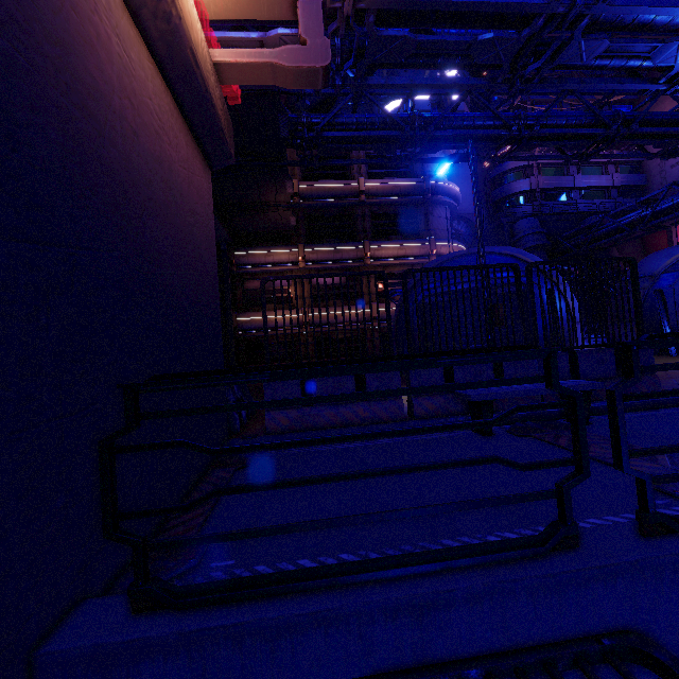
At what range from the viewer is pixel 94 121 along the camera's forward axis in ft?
8.19

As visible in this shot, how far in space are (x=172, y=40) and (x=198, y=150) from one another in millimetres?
1656

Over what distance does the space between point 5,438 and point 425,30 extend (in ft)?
42.1

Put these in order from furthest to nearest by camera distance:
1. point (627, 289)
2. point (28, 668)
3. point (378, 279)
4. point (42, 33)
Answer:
point (378, 279)
point (627, 289)
point (42, 33)
point (28, 668)

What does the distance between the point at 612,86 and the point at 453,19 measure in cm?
560

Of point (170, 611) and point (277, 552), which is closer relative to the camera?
point (170, 611)

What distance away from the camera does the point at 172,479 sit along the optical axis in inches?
133

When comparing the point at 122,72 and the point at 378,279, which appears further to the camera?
the point at 378,279

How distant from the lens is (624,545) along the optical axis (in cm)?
208

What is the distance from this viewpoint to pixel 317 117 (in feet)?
48.3

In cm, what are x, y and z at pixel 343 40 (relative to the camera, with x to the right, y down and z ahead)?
(9, -751, 854)

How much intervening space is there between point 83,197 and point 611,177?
54.3 metres

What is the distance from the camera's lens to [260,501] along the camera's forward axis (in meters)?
3.48

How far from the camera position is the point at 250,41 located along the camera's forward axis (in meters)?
7.75

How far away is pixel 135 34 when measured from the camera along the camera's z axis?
10.8ft

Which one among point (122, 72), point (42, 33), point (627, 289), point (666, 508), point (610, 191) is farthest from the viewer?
point (610, 191)

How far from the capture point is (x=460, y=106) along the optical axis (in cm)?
3603

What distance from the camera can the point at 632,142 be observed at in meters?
17.5

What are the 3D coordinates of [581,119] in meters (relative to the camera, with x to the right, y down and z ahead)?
(11.45, -10.40, 16.03)

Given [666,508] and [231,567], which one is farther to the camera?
[666,508]

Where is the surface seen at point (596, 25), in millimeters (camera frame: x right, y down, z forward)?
(6400, -7799, 8445)

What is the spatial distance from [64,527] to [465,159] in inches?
373

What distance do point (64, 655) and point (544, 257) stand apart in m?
37.5
